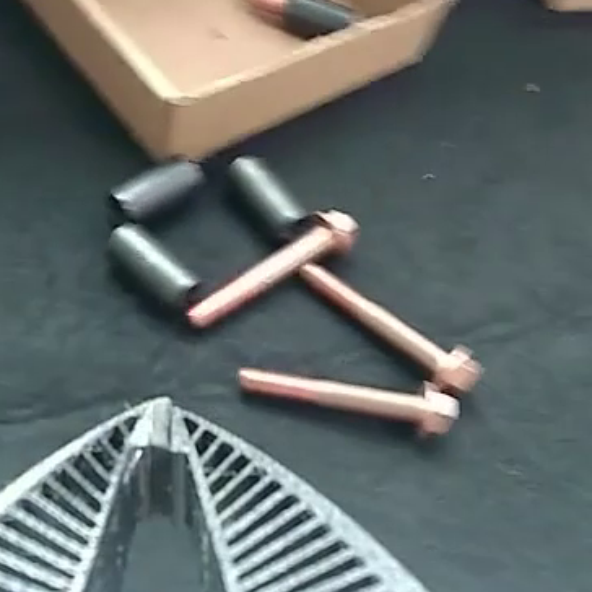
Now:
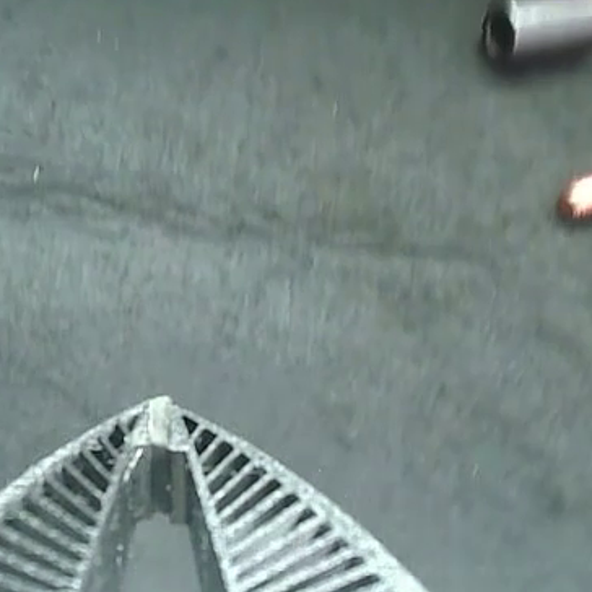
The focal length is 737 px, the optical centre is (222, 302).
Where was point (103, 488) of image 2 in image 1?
on the gripper
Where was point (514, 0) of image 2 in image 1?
[117, 181]
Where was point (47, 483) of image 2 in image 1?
on the gripper
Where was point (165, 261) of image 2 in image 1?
out of view
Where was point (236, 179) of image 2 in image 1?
out of view
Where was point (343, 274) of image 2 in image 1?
[31, 443]
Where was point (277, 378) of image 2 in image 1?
out of view
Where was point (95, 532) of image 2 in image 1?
on the gripper
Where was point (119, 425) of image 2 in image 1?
on the gripper
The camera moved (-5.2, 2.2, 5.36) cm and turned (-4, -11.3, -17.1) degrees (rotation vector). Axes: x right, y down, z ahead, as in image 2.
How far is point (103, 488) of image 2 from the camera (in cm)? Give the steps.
In image 1: it moves with the camera, so can't triangulate
Depth by eye: about 10.9 cm
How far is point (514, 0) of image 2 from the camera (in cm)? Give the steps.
In image 1: (117, 181)
Lens distortion: small
Corrected for the turn = (117, 181) rotated by (4, 11.3, 17.1) degrees = (309, 124)
Parallax in x = 309 - 514 = -205 px
Pixels from centre = 309 - 222 = 87 px
Depth = (focal length * move right - pixels from centre * move ahead) / parallax = (737 * (-5.2) - 87 * 5.36) / (-205) = (-3832.4 - 466.32) / (-205) = -4298.72 / (-205) = 21.0 cm
